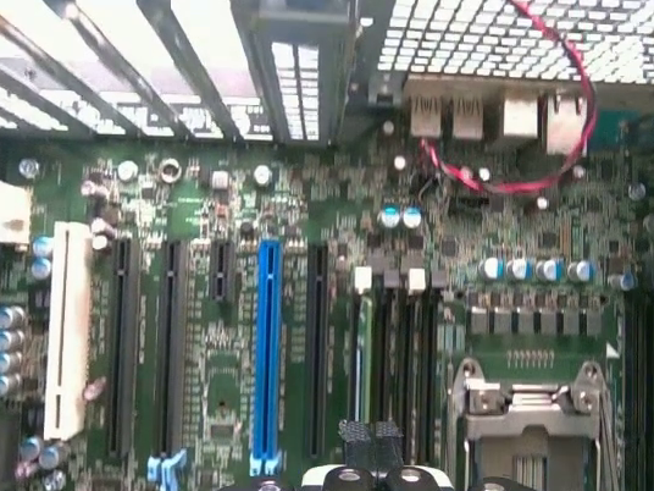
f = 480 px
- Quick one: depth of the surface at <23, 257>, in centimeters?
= 21.0
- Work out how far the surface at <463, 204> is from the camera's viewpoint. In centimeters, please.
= 20.6
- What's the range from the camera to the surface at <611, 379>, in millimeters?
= 210
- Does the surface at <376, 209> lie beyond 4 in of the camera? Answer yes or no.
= Yes
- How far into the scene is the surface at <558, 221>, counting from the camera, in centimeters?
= 21.5
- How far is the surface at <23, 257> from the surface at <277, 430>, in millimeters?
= 132
